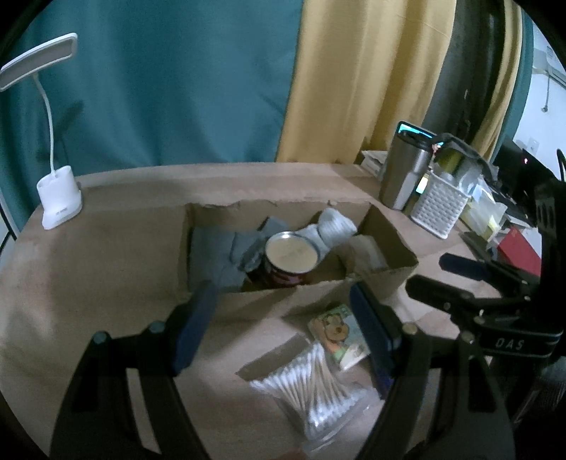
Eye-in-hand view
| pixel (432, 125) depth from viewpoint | 715 millimetres |
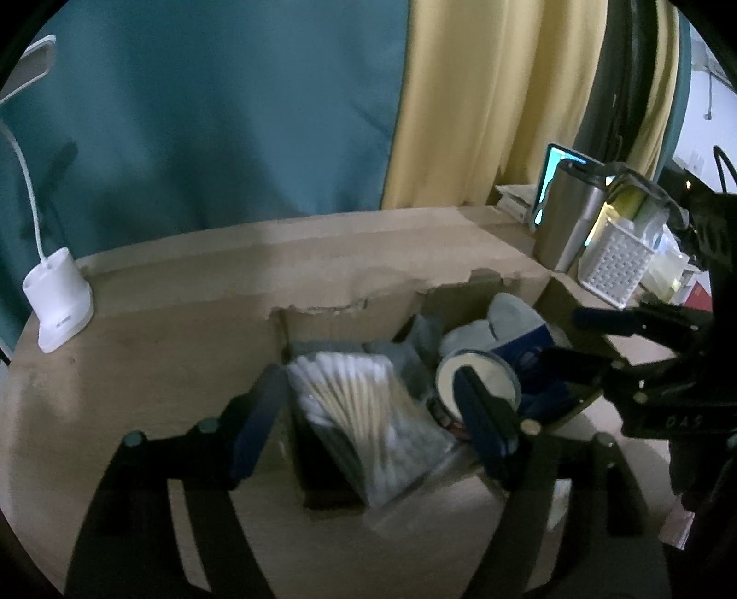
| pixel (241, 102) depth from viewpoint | 252 millimetres |
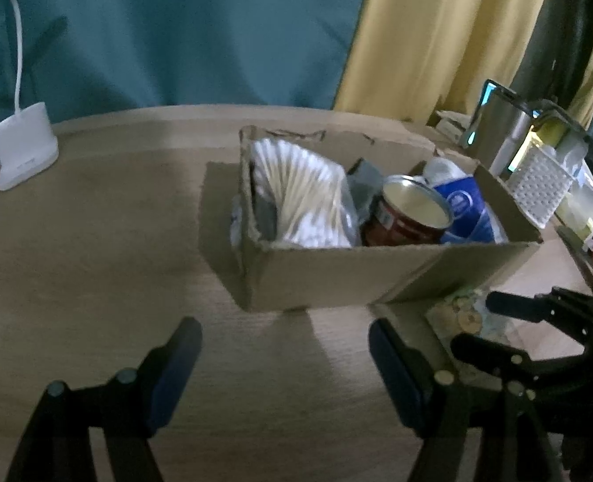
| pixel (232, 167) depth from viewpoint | 266 millimetres |
